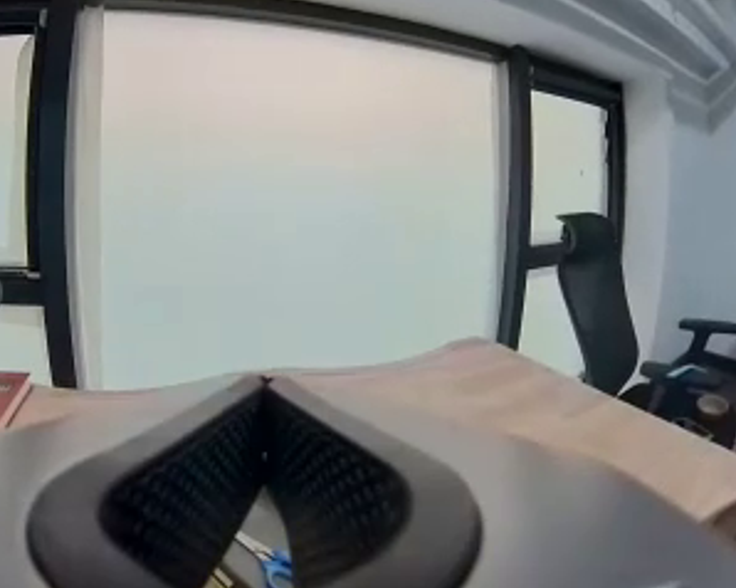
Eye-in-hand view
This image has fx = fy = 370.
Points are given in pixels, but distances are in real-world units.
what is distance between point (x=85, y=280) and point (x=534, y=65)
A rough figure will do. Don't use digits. one hundred ninety centimetres
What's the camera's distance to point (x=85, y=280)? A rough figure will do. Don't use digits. eighty-nine centimetres
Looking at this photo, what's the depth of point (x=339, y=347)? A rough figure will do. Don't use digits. one hundred thirty-nine centimetres
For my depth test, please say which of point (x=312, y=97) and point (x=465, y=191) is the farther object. point (x=465, y=191)
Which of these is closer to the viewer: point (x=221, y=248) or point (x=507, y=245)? point (x=221, y=248)
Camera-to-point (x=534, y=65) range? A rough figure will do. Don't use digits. one hundred forty-one centimetres
